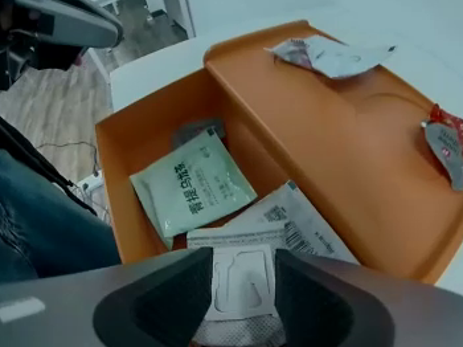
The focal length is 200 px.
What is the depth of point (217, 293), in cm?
12.2
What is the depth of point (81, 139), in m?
1.297
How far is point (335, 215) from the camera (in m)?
0.101
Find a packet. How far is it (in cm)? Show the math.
Pixel: (195, 186)
Endpoints: (149, 215), (233, 162)
Apparent size = √((233 - 149)² + (215 - 162)²) = 99 px
True size ≈ 9.2 cm
Depth = focal length × true size / apparent size = 200 × 9.2 / 99 = 18.6 cm
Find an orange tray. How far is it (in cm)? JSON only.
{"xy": [348, 141], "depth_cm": 12.6}
